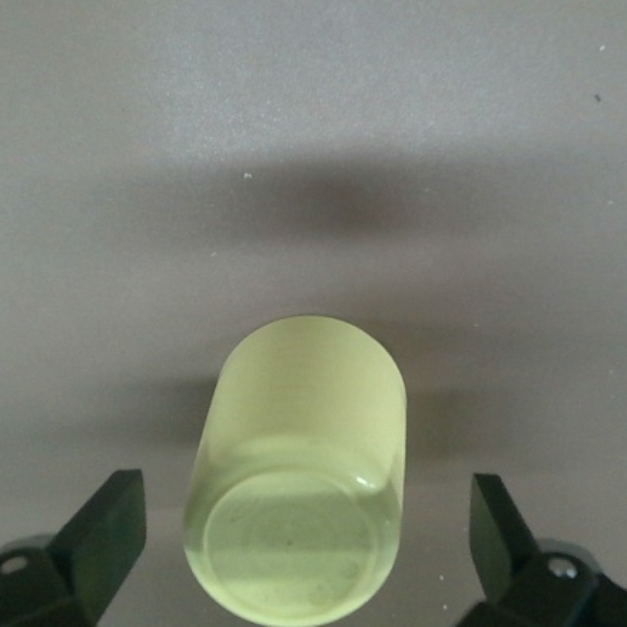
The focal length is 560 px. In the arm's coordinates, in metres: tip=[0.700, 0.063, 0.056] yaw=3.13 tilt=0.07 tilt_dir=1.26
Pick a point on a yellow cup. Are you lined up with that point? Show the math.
Yellow cup: at (302, 493)
Going straight down, the gripper lands at: (313, 487)
Offset right in the image ≈ 0.000 m
Offset up in the image ≈ 0.014 m
Image right, in the arm's axes = (cos(yaw), sin(yaw)) = (cos(3.13), sin(3.13)) = (-1.000, 0.012)
Image up, in the arm's axes = (-sin(yaw), cos(yaw)) = (-0.012, -1.000)
Move = offset right * image right + offset up * image up = 0.000 * (-1.000, 0.012) + 0.014 * (-0.012, -1.000) = (0.000, -0.014) m
Goal = tip + move = (0.700, 0.063) + (0.000, -0.014) = (0.700, 0.049) m
Distance to move = sqrt(0.000^2 + (-0.014)^2) = 0.014 m
Lined up (within 0.02 m)? 0.014 < 0.02, so yes
